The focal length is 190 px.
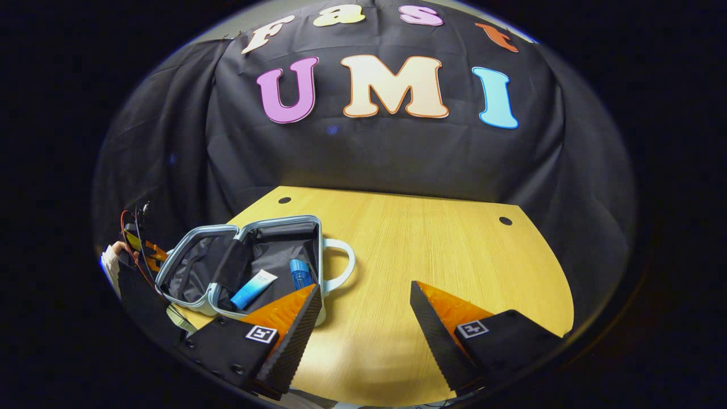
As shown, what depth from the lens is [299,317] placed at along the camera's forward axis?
89 mm

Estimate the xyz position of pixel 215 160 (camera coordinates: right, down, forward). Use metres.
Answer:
(-0.813, -0.313, 0.701)

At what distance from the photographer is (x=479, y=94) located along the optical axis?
16.76 inches

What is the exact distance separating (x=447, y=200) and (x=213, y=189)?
3.962ft

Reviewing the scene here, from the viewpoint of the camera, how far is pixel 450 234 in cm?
49.6

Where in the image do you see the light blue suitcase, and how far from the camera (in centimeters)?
(238, 236), 38.7 centimeters

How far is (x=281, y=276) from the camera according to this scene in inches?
13.84

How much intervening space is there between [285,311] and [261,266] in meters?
0.346

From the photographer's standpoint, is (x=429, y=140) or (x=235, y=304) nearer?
(x=235, y=304)

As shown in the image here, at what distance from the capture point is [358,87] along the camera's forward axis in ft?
1.639

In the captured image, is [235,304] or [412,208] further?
[412,208]

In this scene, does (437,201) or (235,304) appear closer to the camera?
(235,304)

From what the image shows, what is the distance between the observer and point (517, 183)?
1.873 feet

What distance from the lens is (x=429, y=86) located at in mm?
459

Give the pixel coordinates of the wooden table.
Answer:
(454, 255)

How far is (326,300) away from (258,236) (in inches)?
11.44

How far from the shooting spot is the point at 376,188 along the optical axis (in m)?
0.732

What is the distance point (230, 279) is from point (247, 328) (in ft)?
1.045

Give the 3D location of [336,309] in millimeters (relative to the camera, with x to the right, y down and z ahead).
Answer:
(-55, 219, 306)

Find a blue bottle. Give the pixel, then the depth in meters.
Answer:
(299, 272), 0.330 meters
